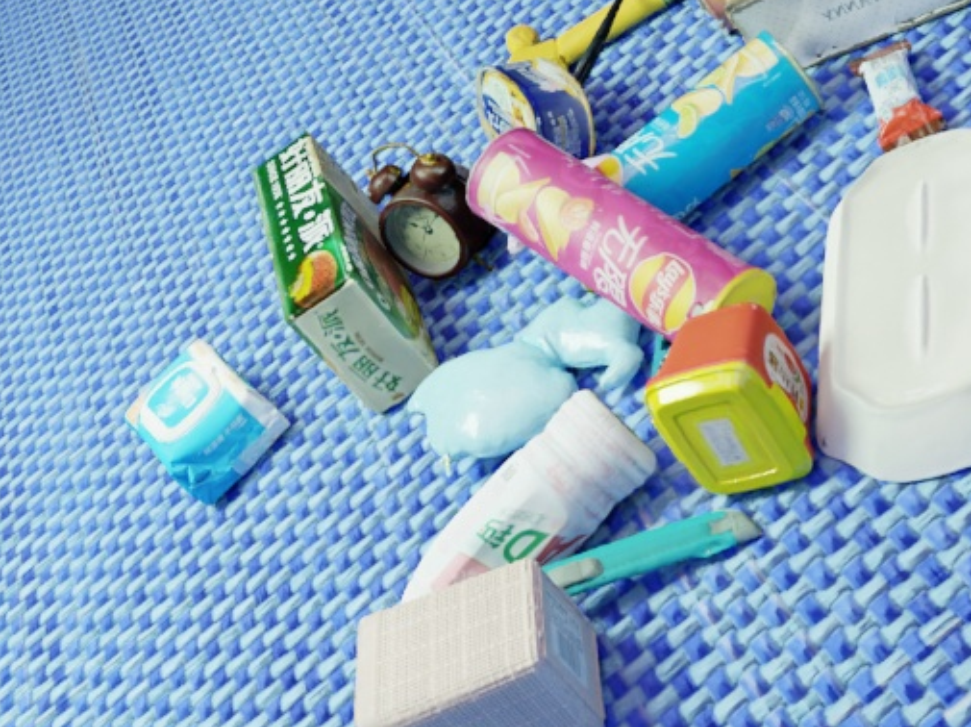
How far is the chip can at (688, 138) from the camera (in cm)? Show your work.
Edge pixels: (630, 192), (799, 68)
Actual size across the line of sight ≈ 14.6 cm
Apparent size = √((799 − 630)² + (192 − 68)²) = 210 px
Focal length ≈ 1760 px
Distance from the camera = focal length × actual size / apparent size = 1760 × 14.6 / 210 = 122.4 cm
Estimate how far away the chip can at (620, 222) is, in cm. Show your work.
Edge pixels: (492, 140), (770, 307)
Actual size across the line of sight ≈ 20.8 cm
Apparent size = √((770 − 492)² + (307 − 140)²) = 324 px
Distance from the camera = focal length × actual size / apparent size = 1760 × 20.8 / 324 = 113.0 cm
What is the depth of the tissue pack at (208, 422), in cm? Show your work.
Edge pixels: (157, 374), (251, 469)
Actual size across the line of sight ≈ 10.3 cm
Apparent size = √((251 − 157)² + (469 − 374)²) = 134 px
Distance from the camera = focal length × actual size / apparent size = 1760 × 10.3 / 134 = 135.3 cm
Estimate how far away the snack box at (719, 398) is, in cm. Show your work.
Edge pixels: (729, 306), (729, 495)
Actual size across the line of sight ≈ 10.9 cm
Apparent size = 495 − 306 = 189 px
Distance from the camera = focal length × actual size / apparent size = 1760 × 10.9 / 189 = 101.5 cm
